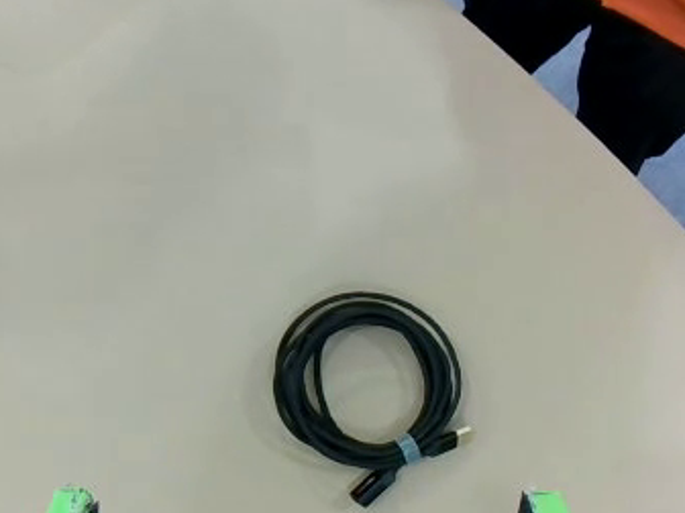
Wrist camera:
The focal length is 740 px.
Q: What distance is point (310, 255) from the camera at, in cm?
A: 54.5 centimeters
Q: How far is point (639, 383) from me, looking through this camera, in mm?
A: 539 millimeters
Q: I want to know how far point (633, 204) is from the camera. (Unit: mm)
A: 594 millimeters
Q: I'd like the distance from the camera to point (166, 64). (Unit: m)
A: 0.593 meters
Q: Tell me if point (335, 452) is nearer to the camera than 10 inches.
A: no
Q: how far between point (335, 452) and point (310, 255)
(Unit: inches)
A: 5.9 inches
